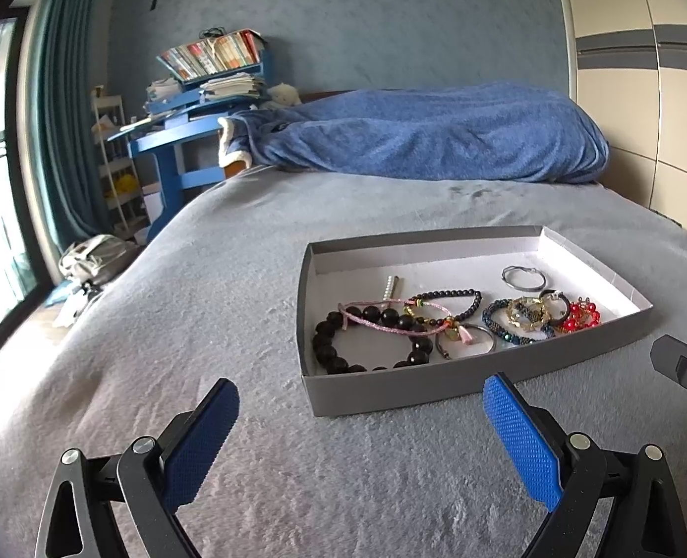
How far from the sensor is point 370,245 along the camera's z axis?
0.317 metres

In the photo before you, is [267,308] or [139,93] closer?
[267,308]

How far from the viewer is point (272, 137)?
3.047 feet

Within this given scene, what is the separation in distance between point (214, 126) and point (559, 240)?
1.396 m

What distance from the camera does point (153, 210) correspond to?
1.625m

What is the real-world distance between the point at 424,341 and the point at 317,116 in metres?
1.175

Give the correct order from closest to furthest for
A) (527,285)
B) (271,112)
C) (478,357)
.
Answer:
(478,357)
(527,285)
(271,112)

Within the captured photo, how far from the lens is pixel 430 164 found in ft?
2.890

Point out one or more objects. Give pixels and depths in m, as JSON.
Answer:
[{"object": "grey tray", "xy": [462, 388], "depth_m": 0.162}, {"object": "bed", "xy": [189, 324], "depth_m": 0.256}]

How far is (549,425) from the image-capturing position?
6.6 cm

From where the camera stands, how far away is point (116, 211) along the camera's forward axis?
5.142 ft

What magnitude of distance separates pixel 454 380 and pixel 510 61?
205.6 cm

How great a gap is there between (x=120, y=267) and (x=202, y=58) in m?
1.181

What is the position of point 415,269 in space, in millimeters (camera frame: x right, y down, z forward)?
(75, -10, 314)

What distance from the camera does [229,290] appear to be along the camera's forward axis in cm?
30.5

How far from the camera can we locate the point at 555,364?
6.49 inches

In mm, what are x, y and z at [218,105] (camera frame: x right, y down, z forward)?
(-567, -778, 1124)

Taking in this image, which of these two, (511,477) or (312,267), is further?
(312,267)
